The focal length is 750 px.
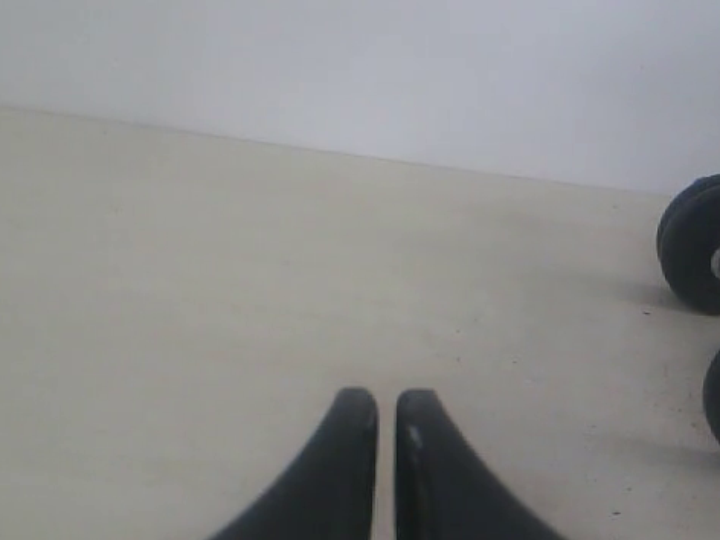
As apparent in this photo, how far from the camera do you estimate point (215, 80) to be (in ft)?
2.064

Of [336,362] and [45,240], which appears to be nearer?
[336,362]

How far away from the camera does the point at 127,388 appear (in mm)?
388

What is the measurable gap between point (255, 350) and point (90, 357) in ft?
0.279

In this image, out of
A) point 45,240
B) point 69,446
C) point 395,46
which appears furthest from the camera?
point 395,46

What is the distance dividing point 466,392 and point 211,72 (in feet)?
1.198

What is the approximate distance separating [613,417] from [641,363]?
0.056 m

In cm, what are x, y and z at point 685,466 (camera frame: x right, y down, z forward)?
(16.4, 9.8, 37.2)

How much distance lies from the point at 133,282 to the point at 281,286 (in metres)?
0.089

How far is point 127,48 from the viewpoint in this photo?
0.620 meters

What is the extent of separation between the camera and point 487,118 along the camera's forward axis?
24.66 inches

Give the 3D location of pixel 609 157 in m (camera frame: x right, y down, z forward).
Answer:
(0.214, -0.096, 0.636)

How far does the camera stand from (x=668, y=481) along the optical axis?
362 millimetres

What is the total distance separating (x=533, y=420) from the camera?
392 millimetres

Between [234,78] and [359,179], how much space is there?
132mm

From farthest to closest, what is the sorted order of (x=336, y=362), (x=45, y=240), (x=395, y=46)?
(x=395, y=46), (x=45, y=240), (x=336, y=362)

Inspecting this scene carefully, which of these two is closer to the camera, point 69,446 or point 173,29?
point 69,446

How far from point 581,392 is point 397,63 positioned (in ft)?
1.045

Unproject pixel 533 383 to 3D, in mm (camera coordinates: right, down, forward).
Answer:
(97, 64, 417)

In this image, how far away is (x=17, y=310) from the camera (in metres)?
0.436

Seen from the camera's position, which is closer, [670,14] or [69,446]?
[69,446]

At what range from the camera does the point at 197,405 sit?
0.383 m

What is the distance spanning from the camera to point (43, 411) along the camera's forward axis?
0.372 m
